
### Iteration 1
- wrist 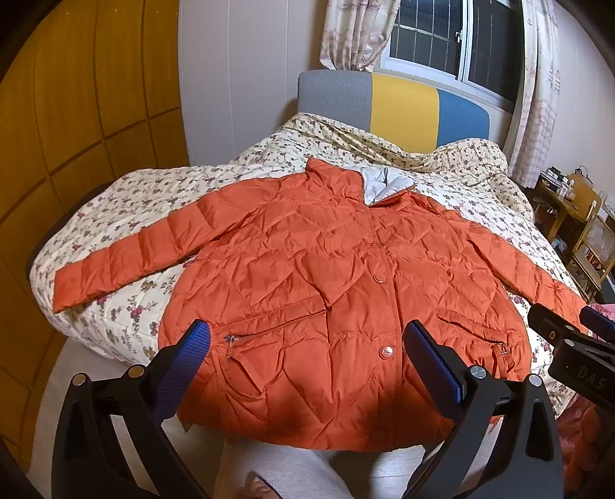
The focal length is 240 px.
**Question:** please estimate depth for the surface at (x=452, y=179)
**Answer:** 104.9 cm.

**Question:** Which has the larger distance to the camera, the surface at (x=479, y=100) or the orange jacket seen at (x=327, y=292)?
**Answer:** The surface at (x=479, y=100).

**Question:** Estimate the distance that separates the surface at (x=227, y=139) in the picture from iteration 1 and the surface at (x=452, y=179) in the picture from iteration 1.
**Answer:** 152.4 cm.

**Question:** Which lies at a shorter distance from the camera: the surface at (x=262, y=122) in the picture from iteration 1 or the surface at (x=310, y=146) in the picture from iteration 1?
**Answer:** The surface at (x=310, y=146) in the picture from iteration 1.


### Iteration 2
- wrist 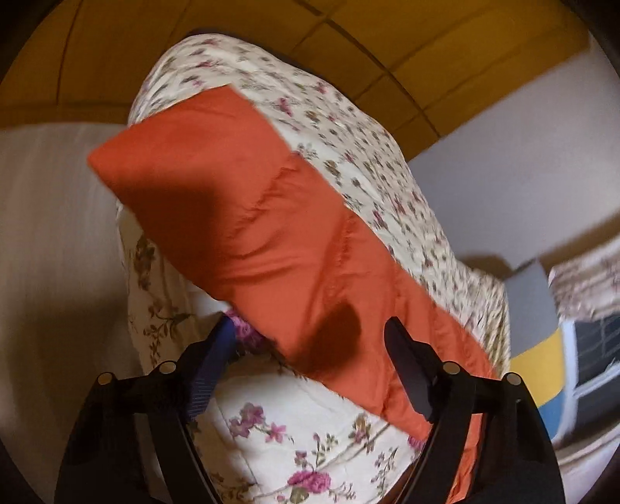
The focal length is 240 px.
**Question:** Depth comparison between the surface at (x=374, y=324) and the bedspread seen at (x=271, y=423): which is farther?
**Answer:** The surface at (x=374, y=324).


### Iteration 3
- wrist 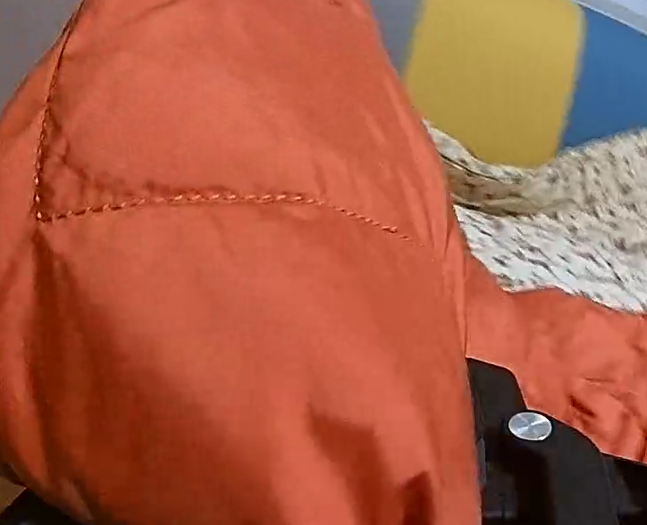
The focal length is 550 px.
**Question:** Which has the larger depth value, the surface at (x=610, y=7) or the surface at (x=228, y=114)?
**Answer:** The surface at (x=610, y=7).

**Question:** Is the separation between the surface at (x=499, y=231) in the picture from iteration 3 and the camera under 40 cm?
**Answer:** No.

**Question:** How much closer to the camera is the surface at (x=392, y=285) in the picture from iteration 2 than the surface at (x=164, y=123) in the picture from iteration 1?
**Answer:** 103.5 cm.


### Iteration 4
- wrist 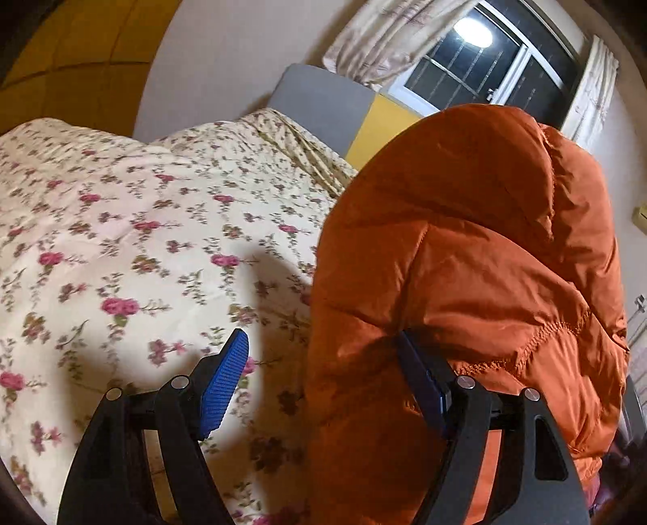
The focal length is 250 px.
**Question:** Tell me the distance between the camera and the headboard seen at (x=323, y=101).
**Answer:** 82.4 cm.

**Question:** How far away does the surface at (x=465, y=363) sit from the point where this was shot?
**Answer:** 9.2 cm.

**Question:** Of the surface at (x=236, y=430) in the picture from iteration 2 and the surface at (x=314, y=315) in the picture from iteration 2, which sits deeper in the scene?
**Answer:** The surface at (x=314, y=315) in the picture from iteration 2.

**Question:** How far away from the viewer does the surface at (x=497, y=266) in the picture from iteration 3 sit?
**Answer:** 58.1 cm.

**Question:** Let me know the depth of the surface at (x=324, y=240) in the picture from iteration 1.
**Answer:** 34.6 cm.

